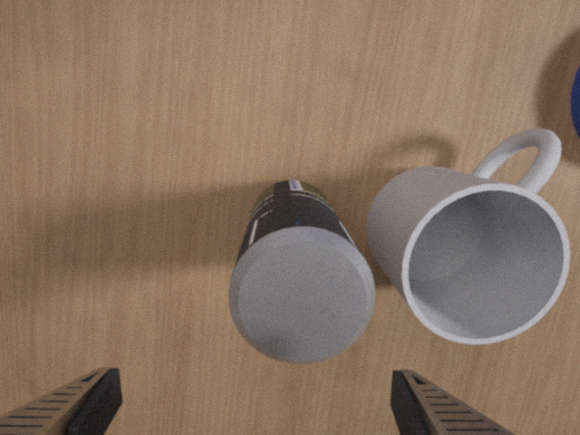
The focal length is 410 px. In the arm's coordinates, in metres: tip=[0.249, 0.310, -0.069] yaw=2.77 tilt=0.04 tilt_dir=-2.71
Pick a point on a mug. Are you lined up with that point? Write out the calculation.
Mug: pixel (474, 244)
Where the gripper would land: (260, 337)
Error right in the image ≈ 0.139 m
Error up in the image ≈ -0.005 m, after correcting for the viewing angle (in raw pixels, the point is above the landing spot)
Image right, in the arm's axes = (cos(yaw), sin(yaw)) = (cos(2.77), sin(2.77)) = (-0.932, 0.363)
Image up, in the arm's axes = (-sin(yaw), cos(yaw)) = (-0.363, -0.932)
Move = error right × image right + error up × image up = 0.139 × (-0.932, 0.363) + (-0.005) × (-0.363, -0.932) = (-0.128, 0.055) m
New position = tip + move = (0.249, 0.310) + (-0.128, 0.055) = (0.121, 0.365) m
Length of the move = √((-0.128)² + 0.055²) = 0.139 m
Lined up (within 0.02 m)? 0.139 ≥ 0.02, so no
